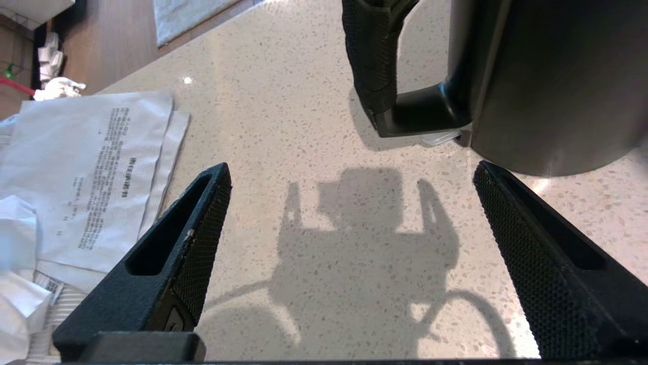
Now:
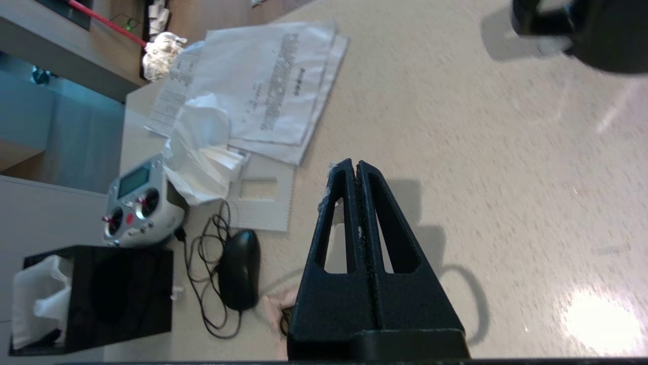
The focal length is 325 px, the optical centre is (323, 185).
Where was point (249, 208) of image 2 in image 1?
out of view
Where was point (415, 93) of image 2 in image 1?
[272, 195]
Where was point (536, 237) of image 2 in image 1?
out of view
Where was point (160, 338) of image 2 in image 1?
out of view
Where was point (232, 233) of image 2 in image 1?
out of view
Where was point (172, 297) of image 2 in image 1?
out of view
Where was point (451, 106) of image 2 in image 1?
[319, 217]
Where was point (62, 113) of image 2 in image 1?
out of view
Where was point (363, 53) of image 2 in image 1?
[207, 137]
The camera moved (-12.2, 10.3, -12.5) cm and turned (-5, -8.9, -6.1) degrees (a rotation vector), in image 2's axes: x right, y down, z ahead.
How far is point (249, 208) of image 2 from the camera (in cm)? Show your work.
Same point in image 1: out of view, so can't triangulate
Depth: about 52.5 cm
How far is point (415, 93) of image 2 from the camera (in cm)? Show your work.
Same point in image 1: (272, 195)
Lens distortion: small
With the camera's turn undone = (272, 195) rotated by (5, 8.9, 6.1) degrees = (324, 164)
Parallax in x = 324 - 415 = -91 px
Pixels from centre = 324 - 323 = 1 px
Depth = (focal length * move right - pixels from centre * move ahead) / parallax = (325 * (-12.2) - 1 * (-12.5)) / (-91) = (-3965 - (-12.5)) / (-91) = -3952.5 / (-91) = 43.4 cm
